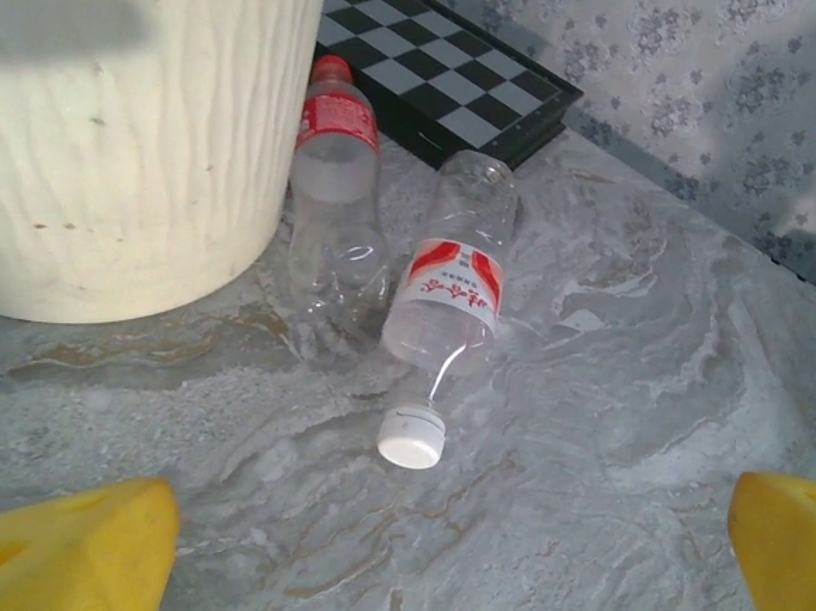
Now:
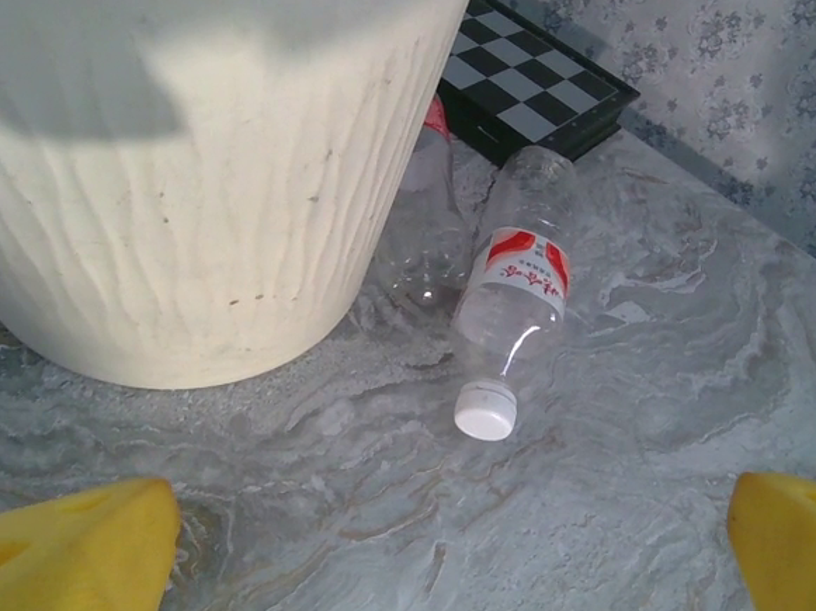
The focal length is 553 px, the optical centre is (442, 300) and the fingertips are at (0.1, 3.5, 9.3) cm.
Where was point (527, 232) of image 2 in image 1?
[451, 242]
